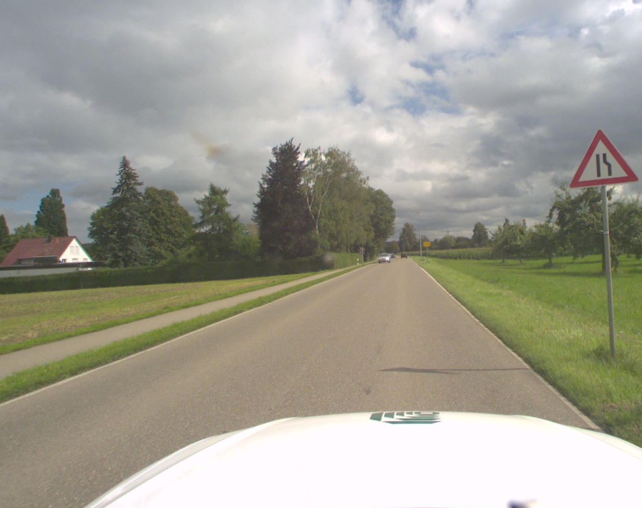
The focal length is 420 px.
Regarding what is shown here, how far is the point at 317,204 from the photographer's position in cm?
7278

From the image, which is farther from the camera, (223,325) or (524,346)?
(223,325)

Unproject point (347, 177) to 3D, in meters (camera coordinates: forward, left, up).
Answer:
(75.51, -5.10, 13.31)

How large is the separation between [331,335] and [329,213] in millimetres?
67265

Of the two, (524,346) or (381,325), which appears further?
(381,325)

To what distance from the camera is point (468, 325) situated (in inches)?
317

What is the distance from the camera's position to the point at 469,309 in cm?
1044

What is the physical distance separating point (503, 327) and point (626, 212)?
23435 millimetres

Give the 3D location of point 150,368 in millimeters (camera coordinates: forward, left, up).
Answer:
(6634, 2356, -1610)

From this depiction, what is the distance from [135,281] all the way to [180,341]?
6995 centimetres

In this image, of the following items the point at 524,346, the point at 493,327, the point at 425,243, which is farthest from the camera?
the point at 425,243

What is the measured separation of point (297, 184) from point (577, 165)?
206 ft

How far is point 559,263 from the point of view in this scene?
35632mm

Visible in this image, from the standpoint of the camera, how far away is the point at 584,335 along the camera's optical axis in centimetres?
660

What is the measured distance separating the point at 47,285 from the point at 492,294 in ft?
268

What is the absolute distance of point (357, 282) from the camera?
21.9 m

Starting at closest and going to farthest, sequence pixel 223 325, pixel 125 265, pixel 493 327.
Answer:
1. pixel 493 327
2. pixel 223 325
3. pixel 125 265

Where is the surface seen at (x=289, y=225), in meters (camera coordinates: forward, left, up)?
(64.87, 4.18, 4.16)

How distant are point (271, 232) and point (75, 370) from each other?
59340 mm

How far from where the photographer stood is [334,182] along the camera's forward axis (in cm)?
7465

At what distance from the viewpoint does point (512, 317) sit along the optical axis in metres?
8.41

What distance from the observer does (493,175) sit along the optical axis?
5515 mm

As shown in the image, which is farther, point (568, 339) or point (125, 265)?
point (125, 265)
